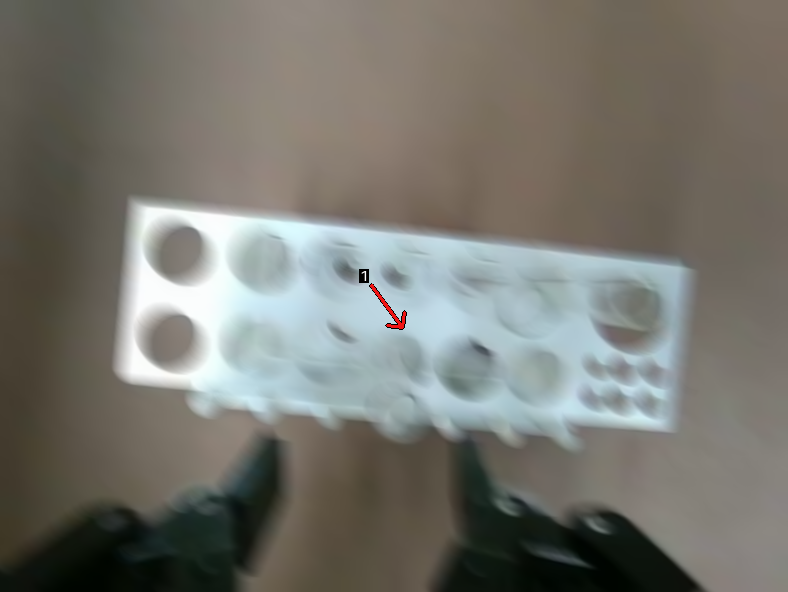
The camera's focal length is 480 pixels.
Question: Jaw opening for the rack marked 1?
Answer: 8 cm

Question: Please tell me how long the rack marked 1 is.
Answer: 22 cm

